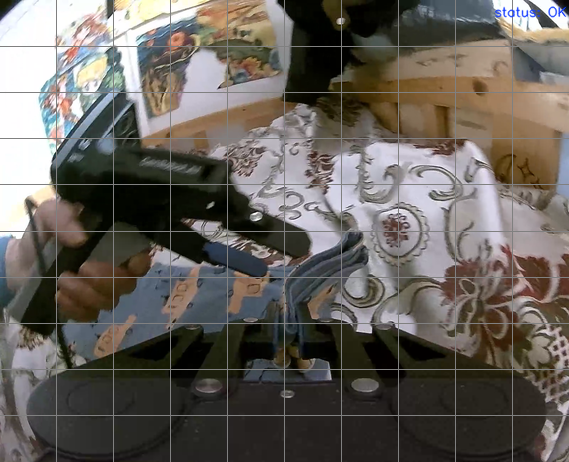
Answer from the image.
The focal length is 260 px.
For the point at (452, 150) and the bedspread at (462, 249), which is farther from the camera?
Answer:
The point at (452, 150).
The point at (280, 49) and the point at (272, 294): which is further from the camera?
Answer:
The point at (280, 49).
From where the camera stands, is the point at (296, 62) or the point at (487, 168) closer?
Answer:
The point at (487, 168).
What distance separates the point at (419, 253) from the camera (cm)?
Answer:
21 centimeters.
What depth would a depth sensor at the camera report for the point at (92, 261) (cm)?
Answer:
14 centimeters.
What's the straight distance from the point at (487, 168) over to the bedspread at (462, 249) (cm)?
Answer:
8 centimeters.
